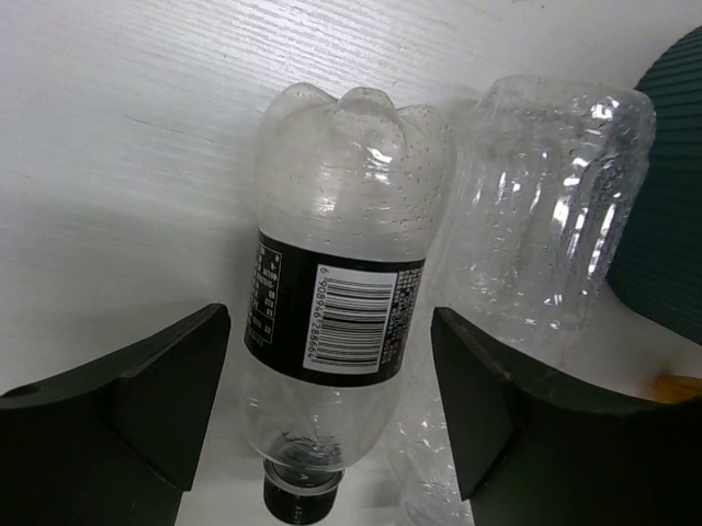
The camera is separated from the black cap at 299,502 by 15.8 centimeters.
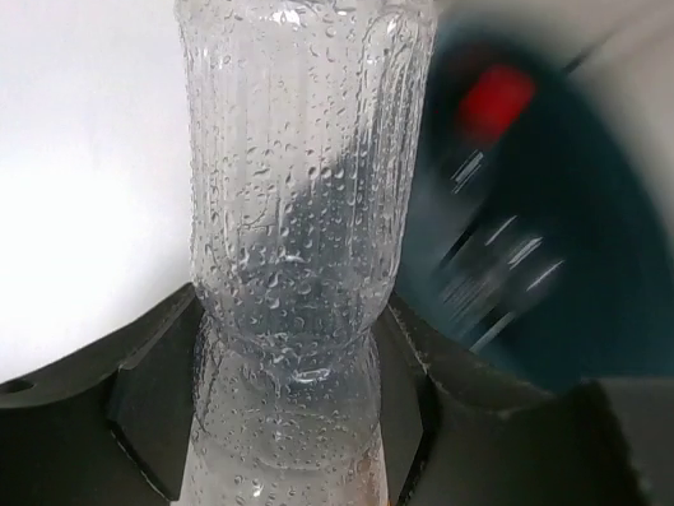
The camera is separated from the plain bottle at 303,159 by 9.9 centimeters.
